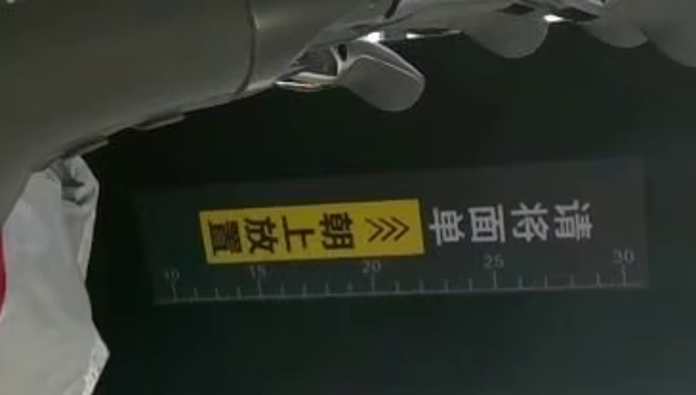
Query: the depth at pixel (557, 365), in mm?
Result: roughly 304mm
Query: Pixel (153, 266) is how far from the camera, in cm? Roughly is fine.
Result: roughly 36cm
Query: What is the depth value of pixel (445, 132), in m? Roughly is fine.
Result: roughly 0.31m
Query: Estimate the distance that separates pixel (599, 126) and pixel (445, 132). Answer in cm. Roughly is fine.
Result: roughly 6cm
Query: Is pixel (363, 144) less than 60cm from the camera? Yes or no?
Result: yes
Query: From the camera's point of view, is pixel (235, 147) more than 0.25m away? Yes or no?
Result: yes
